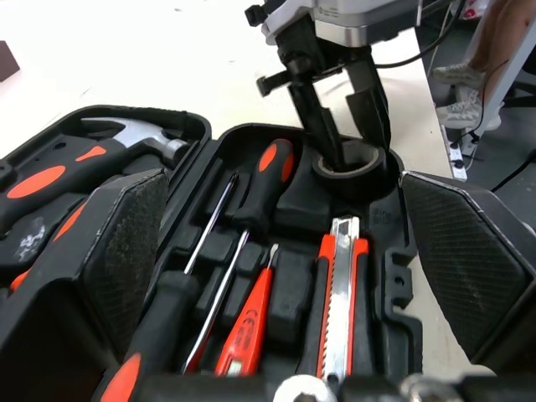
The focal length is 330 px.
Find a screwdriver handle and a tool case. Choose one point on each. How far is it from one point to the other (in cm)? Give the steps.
Screwdriver handle: at (274, 167), depth ≈ 23.2 cm
Tool case: at (71, 317), depth ≈ 5.7 cm
Gap in the image plane ≈ 5.8 cm
Depth gap = 23.2 - 5.7 = 17.5 cm
Distance = √(gap in the image plane² + depth gap²) = √(5.8² + 17.5²) = 18.4 cm
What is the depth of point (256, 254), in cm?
19.0
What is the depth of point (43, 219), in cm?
20.2
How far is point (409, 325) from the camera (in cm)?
15.7
